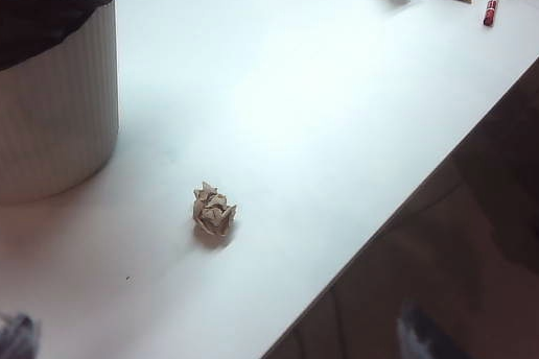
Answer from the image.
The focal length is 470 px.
Lateral offset, tool tip to the can? -> Left by 0.173 meters
What is the remaining forward travel for the fingers to reach the wad? -> 0.309 meters
Still short of the can after the jaws advance 0.55 meters straight ahead? Yes or no? -> No
